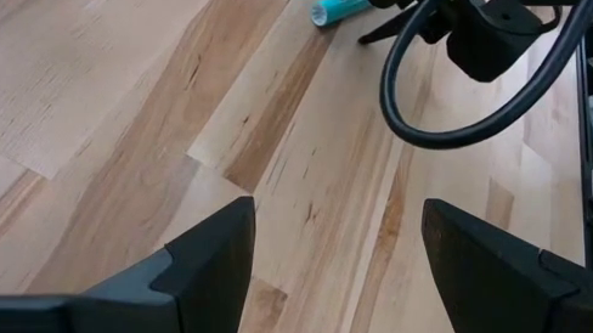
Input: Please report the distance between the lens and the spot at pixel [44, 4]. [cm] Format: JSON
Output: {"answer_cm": 21.3}
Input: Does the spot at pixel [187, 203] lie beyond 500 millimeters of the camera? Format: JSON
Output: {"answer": false}
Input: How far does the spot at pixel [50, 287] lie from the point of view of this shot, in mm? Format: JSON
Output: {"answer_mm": 175}
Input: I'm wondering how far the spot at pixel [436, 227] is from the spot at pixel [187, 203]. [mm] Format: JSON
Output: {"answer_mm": 150}
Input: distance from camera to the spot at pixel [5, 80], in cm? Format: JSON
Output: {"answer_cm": 19.3}
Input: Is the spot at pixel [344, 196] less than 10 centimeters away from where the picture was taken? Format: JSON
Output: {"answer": false}
